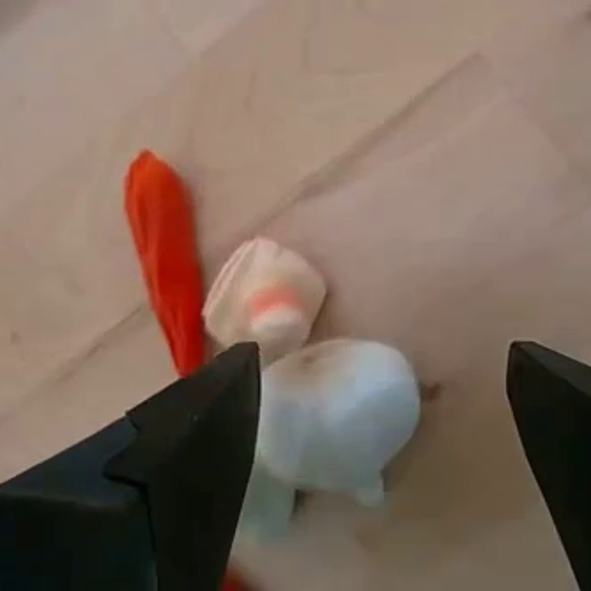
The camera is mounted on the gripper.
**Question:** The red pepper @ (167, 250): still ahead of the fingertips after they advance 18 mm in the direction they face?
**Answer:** yes

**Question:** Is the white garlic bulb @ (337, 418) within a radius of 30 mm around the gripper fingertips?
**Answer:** yes

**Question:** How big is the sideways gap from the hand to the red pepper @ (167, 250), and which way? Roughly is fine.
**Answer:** For the red pepper @ (167, 250): 5 cm to the left.

